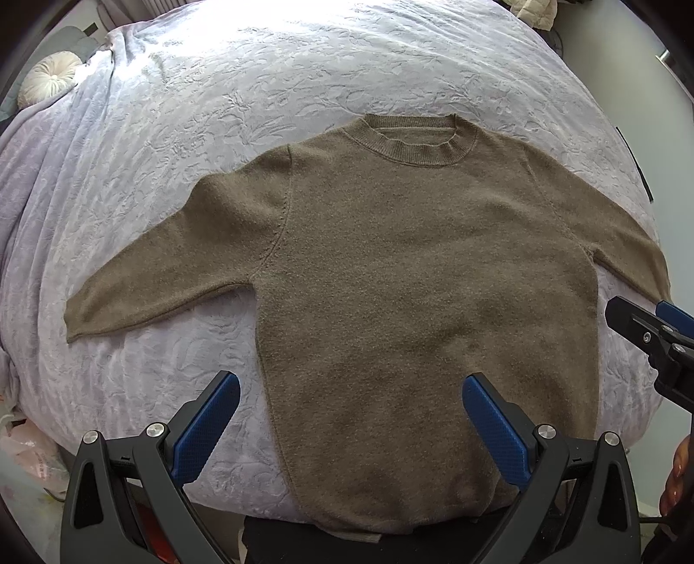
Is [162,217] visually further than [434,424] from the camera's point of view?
Yes

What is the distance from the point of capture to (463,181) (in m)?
0.285

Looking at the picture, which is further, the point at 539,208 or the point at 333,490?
the point at 539,208

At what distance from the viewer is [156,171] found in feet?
1.028

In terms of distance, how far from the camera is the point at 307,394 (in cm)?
24.2

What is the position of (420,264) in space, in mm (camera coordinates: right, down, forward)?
(73, -29, 264)

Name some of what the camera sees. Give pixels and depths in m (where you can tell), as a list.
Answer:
- pale lilac embossed quilt (216, 108): 0.326 m
- round cream cushion (47, 80)
- olive-brown knit sweater (412, 269): 0.263 m

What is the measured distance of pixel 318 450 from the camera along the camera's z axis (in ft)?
0.751

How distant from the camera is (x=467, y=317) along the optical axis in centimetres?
24.7

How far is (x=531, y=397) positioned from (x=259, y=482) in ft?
1.023

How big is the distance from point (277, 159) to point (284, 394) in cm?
27.4

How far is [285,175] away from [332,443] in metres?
0.303

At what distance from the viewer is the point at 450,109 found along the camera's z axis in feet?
0.997

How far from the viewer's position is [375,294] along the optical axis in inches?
10.19

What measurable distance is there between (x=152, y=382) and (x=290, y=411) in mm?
193

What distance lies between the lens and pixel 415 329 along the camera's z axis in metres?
0.248

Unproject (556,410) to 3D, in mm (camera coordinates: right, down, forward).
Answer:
(238, 135, 215)

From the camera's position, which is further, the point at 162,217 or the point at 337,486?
the point at 162,217
